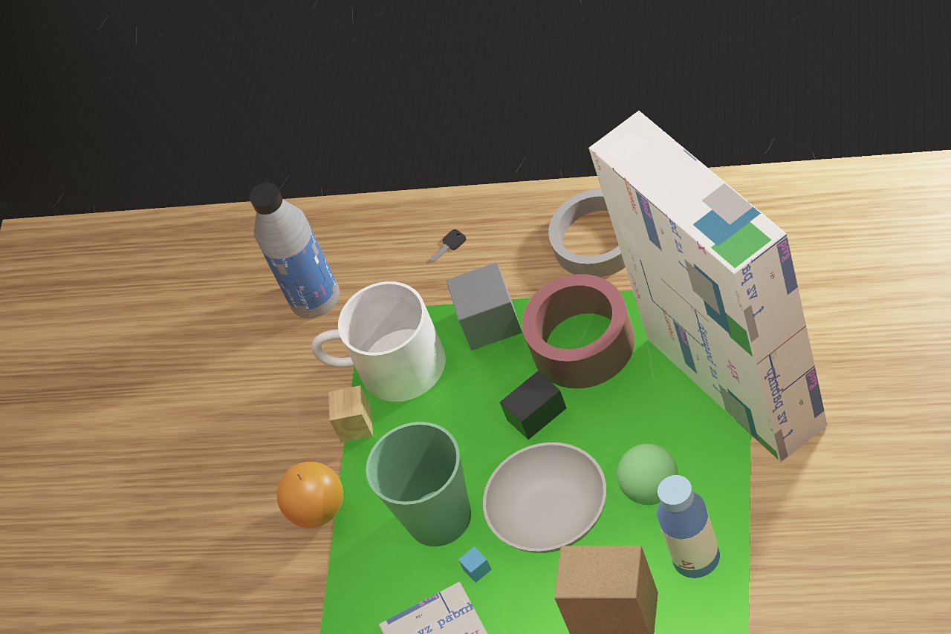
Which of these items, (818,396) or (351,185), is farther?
(351,185)

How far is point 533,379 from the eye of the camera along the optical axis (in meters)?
2.266

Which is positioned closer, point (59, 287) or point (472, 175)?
point (59, 287)

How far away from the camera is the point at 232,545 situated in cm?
227.8

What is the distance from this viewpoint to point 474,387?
231.8 cm

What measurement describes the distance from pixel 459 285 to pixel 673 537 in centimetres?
38.5

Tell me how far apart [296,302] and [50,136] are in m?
1.720

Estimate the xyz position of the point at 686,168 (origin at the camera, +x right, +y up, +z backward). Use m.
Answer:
(0.182, 0.128, -2.027)

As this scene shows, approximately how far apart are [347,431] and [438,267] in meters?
0.218

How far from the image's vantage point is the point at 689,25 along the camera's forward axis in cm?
380.9

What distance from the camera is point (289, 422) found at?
2.348m

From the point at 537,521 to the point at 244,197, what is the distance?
1.716 metres

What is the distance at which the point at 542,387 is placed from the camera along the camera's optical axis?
2.258 metres

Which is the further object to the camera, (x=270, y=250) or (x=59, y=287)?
(x=59, y=287)

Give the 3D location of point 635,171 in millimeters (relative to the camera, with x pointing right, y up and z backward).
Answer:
(139, 126, -2038)

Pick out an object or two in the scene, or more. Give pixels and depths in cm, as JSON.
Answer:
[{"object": "block", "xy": [350, 413], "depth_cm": 228.4}, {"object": "bottle", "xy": [293, 253], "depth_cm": 233.5}]

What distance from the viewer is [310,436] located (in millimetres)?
2332

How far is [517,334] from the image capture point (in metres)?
2.342
